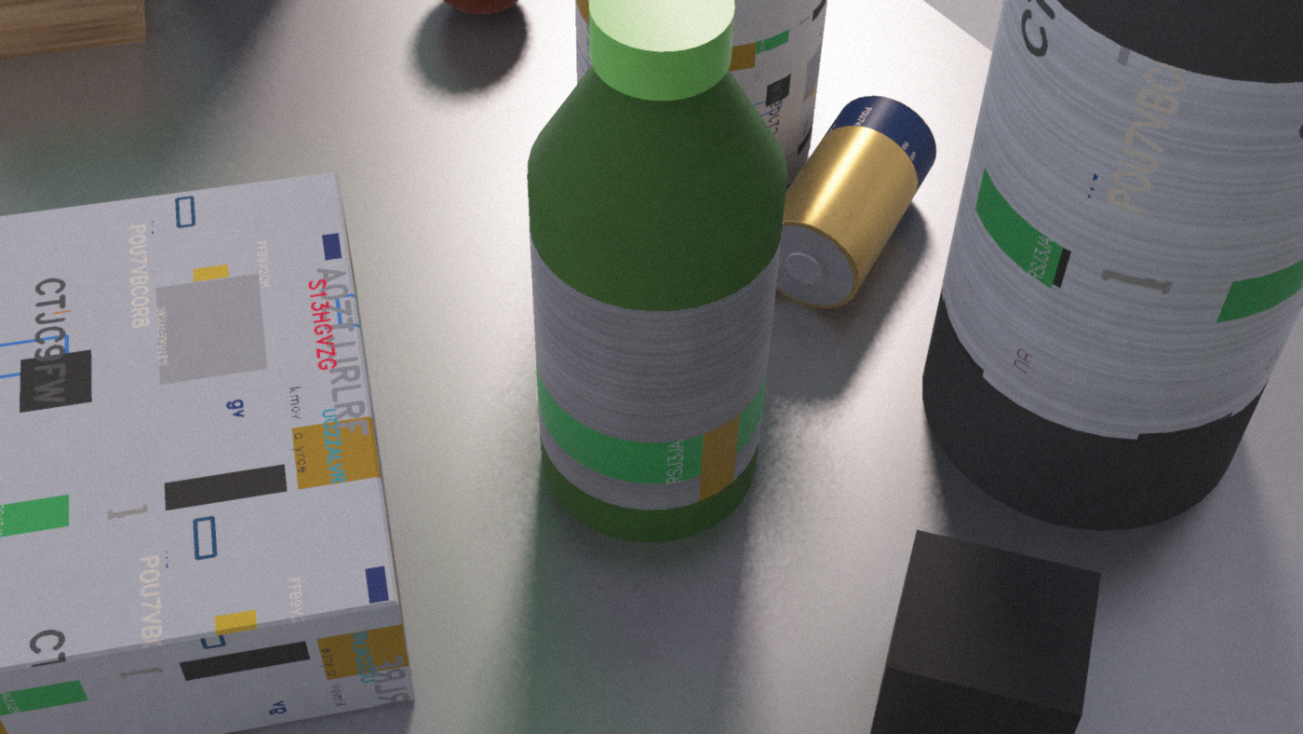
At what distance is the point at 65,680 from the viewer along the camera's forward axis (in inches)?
15.14

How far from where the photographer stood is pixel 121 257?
1.495 ft

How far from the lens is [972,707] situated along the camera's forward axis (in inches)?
15.13

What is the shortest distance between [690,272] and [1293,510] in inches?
7.70

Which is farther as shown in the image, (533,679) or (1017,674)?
(533,679)

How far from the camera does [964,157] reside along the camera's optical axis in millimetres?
551

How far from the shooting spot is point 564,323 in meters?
0.40

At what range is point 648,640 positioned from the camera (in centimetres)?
43.6

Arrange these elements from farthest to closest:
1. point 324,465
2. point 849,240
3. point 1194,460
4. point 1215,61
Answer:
point 849,240, point 1194,460, point 324,465, point 1215,61

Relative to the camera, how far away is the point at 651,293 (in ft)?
1.25

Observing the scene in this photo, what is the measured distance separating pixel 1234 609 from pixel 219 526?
25.5 cm

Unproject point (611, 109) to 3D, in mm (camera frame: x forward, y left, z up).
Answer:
(364, 9, 54)

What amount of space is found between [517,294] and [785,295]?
7.9 centimetres

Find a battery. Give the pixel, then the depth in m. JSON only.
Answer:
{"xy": [851, 199], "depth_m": 0.492}

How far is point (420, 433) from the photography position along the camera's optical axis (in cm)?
47.6

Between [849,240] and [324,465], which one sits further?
[849,240]

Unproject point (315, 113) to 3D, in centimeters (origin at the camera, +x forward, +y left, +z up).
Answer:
(55.9, 10.9, 8.2)

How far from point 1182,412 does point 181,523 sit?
24.1 cm
